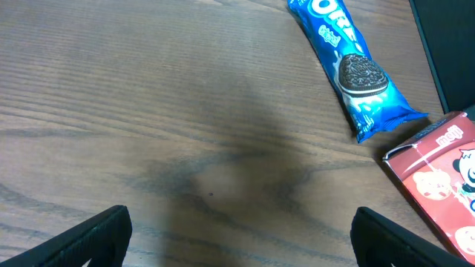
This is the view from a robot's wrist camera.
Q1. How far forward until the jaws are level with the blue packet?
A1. 116 mm

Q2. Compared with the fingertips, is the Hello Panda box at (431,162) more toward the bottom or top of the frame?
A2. top

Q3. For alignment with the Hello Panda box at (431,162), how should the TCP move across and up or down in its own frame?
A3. right 142 mm; down 24 mm

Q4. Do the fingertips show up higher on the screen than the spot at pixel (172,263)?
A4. yes

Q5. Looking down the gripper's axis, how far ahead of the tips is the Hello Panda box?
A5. 78 mm

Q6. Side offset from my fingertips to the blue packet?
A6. right 116 mm

